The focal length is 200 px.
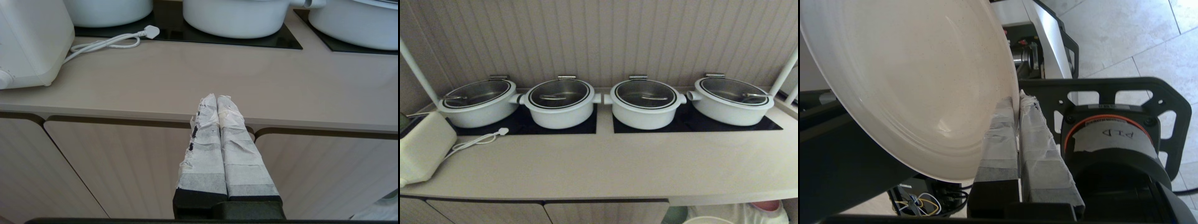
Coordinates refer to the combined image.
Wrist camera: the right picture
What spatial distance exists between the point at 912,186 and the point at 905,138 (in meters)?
0.215

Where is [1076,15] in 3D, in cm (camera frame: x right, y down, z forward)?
(36.8, -45.8, 94.8)

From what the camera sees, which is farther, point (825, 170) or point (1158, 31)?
point (1158, 31)

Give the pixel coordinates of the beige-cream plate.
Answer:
(909,77)

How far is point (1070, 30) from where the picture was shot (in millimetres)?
986

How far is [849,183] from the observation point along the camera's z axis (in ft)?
0.826

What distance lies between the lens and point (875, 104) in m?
0.210

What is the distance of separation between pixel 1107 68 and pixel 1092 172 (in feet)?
3.261

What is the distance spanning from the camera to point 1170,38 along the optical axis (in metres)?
0.859

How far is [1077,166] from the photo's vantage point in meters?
0.178

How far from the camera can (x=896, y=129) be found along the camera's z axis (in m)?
0.215

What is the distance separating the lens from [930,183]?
0.376 meters

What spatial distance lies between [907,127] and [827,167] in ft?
0.370

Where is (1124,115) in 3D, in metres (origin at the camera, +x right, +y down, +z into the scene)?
(0.135, 0.004, 0.215)

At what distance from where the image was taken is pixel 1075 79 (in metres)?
0.243

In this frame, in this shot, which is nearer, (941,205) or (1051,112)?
(1051,112)

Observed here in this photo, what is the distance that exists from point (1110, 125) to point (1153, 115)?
0.174 feet

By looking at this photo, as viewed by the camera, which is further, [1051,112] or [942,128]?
[1051,112]
